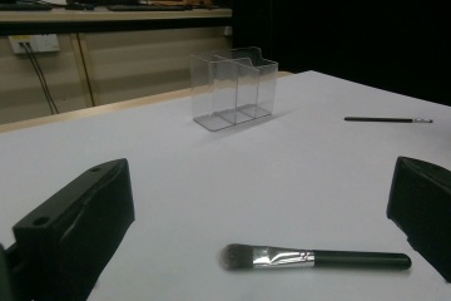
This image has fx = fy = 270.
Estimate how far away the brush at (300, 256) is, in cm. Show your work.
Physical size ≈ 14.2 cm
Edge pixels: (221, 256), (407, 256)
Size in the image = 407 − 221 = 186 px
Distance from the camera = focal length × physical size / size in the image = 270 × 14.2 / 186 = 20.6 cm
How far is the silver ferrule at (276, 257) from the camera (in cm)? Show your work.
Physical size ≈ 4.6 cm
Edge pixels: (253, 257), (313, 257)
Size in the image = 313 − 253 = 60 px
Distance from the camera = focal length × physical size / size in the image = 270 × 4.6 / 60 = 20.7 cm
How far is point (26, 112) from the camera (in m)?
1.246
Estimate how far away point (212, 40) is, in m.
1.738
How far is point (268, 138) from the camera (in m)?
0.384
